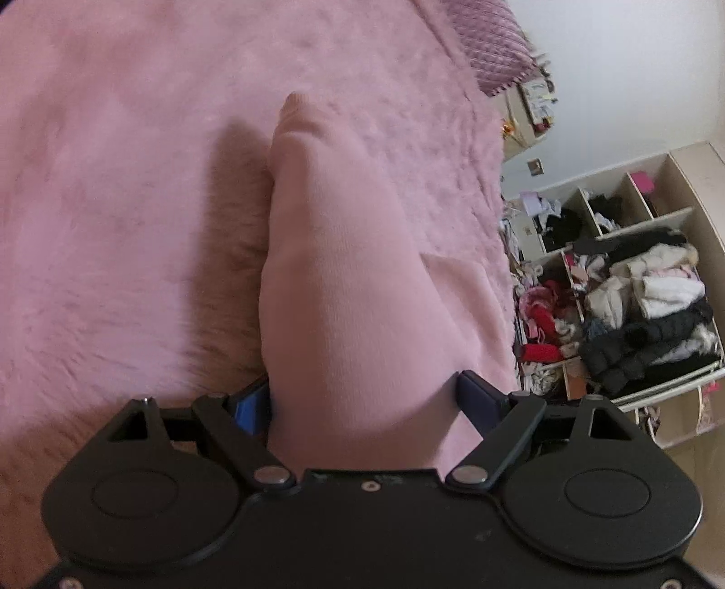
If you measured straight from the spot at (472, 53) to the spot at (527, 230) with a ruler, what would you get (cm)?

147.6 centimetres

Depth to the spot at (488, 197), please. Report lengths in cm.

98.8 centimetres

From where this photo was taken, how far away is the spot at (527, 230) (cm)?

227.0 centimetres

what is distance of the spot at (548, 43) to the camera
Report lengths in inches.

46.9 inches

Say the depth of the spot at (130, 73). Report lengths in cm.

11.3 centimetres

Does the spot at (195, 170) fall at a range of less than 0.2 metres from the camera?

Yes

